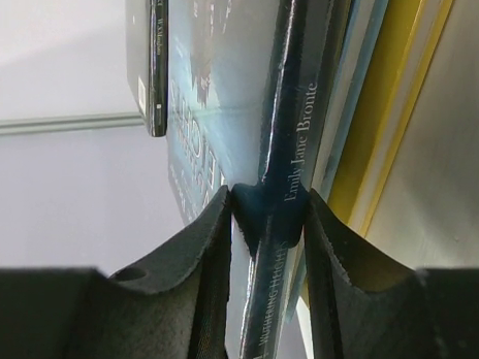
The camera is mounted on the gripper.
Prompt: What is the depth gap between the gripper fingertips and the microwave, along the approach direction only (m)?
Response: There isn't a microwave in this view.

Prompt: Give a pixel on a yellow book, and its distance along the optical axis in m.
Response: (x=410, y=55), 0.120 m

